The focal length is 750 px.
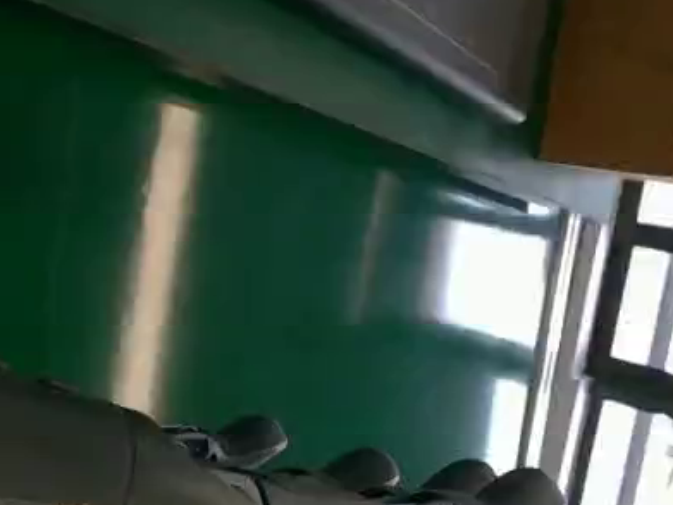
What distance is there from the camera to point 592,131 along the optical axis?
1.976ft

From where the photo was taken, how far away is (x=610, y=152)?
595 mm

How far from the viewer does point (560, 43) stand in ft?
2.013

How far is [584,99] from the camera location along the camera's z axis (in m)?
0.605
